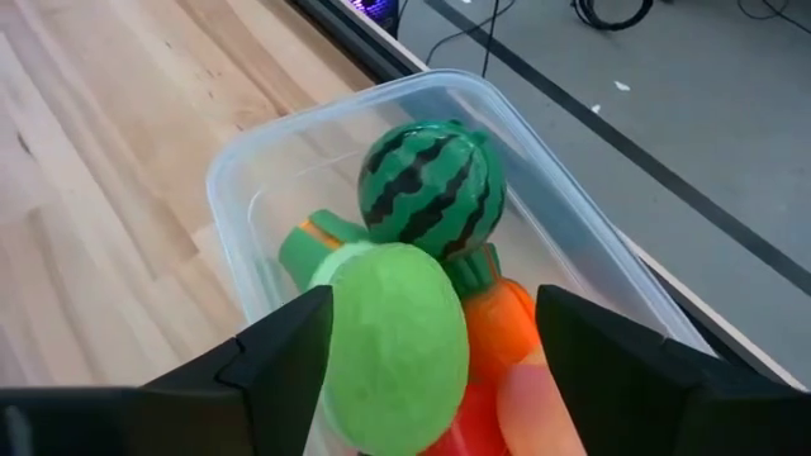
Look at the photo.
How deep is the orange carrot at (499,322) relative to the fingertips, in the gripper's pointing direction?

5.4 cm

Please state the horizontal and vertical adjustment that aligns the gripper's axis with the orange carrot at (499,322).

3.1 cm right, 4.2 cm down

